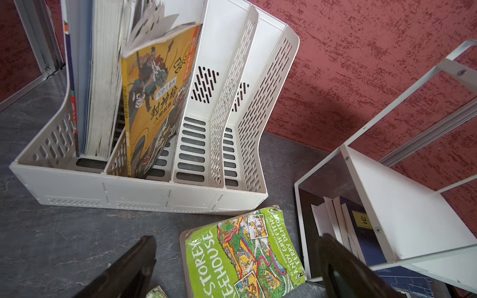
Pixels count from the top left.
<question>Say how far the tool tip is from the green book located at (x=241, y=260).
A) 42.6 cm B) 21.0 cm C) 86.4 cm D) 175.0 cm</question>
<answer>B</answer>
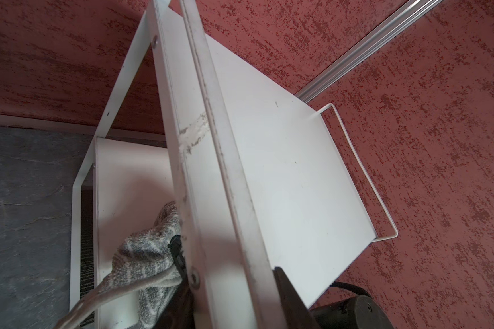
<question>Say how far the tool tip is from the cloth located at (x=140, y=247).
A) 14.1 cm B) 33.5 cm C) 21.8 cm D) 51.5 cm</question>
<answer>A</answer>
